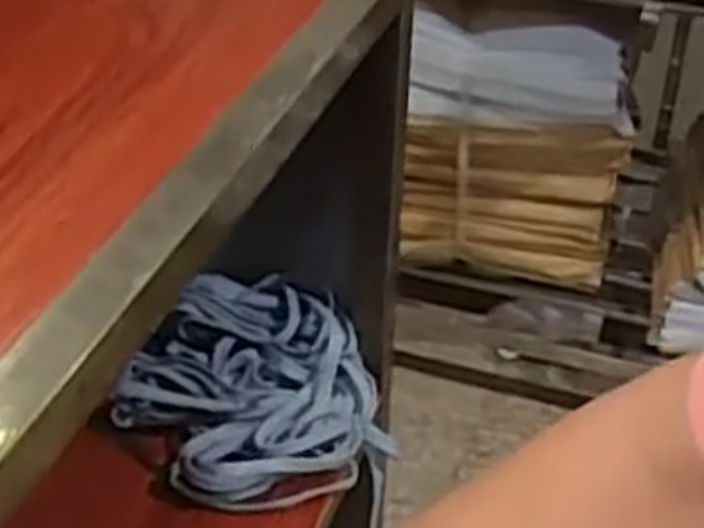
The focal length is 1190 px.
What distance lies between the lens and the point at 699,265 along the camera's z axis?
51.96 inches

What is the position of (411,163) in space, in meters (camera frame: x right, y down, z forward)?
(0.072, -0.122, 1.439)

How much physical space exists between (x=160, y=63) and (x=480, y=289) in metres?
0.964

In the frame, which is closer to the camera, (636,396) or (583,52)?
(636,396)

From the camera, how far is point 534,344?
152.6 cm

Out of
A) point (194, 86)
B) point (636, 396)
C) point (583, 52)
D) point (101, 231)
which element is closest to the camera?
point (636, 396)

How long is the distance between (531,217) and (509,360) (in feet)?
0.654

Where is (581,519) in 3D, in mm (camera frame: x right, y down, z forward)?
(72, 80, 370)

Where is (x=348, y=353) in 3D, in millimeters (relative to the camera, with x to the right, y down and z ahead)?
(-2, 62, 824)

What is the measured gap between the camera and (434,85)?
1.359 meters

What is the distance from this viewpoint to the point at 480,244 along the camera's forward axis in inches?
58.56

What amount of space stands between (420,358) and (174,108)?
3.364 feet

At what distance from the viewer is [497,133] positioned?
1.385 m

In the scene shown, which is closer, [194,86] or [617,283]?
[194,86]

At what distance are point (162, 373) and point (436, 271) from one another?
0.734 metres

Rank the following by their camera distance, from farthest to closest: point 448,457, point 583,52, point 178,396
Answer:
point 448,457 > point 583,52 > point 178,396

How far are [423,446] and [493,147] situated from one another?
0.368 metres

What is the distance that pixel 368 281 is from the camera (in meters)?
0.976

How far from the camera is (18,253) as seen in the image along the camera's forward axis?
1.564ft

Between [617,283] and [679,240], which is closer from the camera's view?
[679,240]

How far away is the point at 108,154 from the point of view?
1.759 feet

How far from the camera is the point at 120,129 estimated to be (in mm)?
550

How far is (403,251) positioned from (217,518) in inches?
30.53
